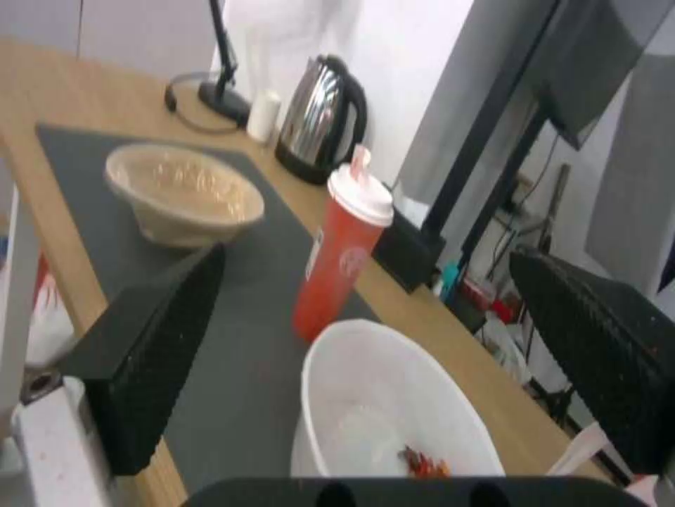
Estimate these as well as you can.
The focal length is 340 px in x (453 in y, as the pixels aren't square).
Q: Could you check if the spot at (315, 98) is closer to the camera than 59 in? Reply YES or NO.
A: YES
Q: Could you check if the spot at (214, 133) is closer to the camera than 10 in? Reply YES or NO.
A: NO
Q: Could you check if the spot at (6, 44) is closer to the camera than 60 in? Reply YES or NO.
A: YES
Q: Could you check if the spot at (146, 484) is closer to the camera than 6.1 in? Reply YES or NO.
A: NO
